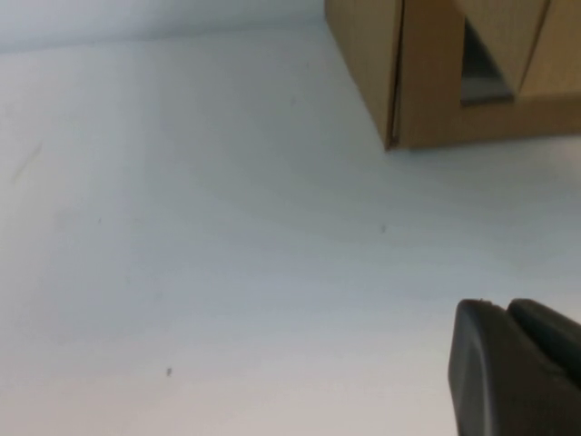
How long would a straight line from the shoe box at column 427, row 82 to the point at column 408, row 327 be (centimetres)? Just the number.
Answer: 19.9
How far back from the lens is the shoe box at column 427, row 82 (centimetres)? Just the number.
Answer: 41.4
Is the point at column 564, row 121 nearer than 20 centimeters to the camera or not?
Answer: no
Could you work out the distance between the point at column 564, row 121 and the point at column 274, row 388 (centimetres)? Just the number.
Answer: 32.5
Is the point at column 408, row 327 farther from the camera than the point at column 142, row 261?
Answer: no
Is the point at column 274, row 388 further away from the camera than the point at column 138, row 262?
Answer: no
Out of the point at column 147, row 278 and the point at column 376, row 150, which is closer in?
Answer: point at column 147, row 278
